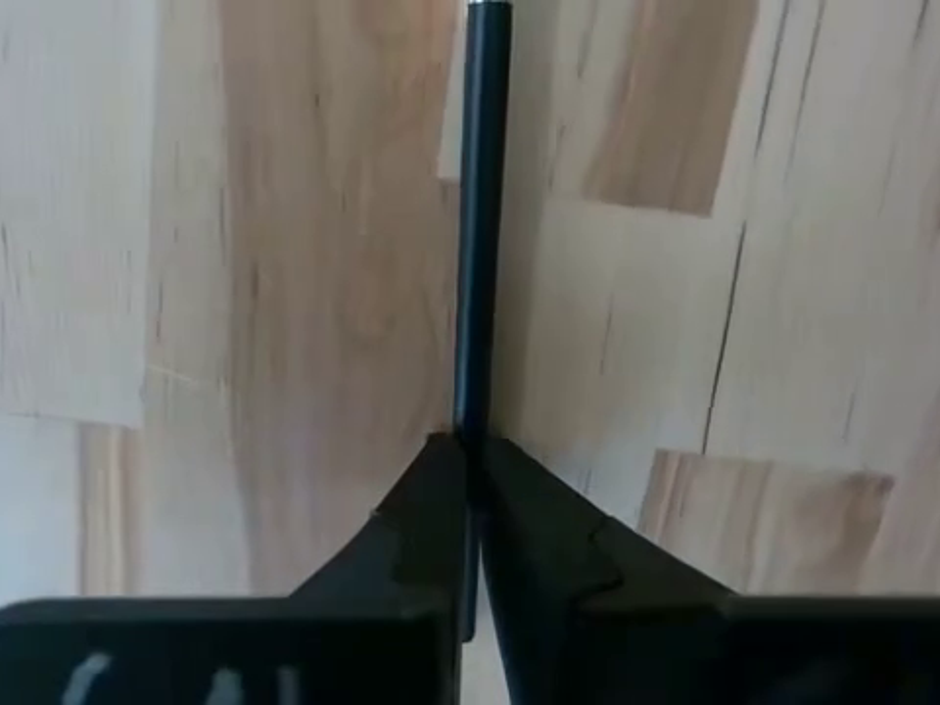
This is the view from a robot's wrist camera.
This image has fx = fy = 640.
In the gripper's frame, the thin dark-handled brush at (474, 235) sits relative to its pointing line, up or down, at four centimetres up.
From the viewpoint of this photo, the thin dark-handled brush at (474, 235) is nine centimetres away.
